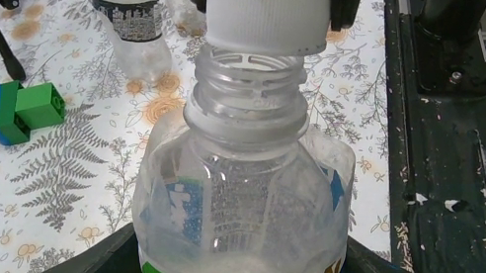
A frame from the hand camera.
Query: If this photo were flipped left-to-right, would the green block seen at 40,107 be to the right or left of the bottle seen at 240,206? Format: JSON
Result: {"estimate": "right"}
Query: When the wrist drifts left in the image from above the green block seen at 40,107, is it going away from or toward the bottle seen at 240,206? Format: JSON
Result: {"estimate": "away from"}
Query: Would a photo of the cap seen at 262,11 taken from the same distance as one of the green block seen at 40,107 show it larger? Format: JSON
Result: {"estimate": "no"}
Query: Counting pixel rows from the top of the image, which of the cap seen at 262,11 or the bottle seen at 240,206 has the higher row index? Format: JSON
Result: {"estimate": "the bottle"}
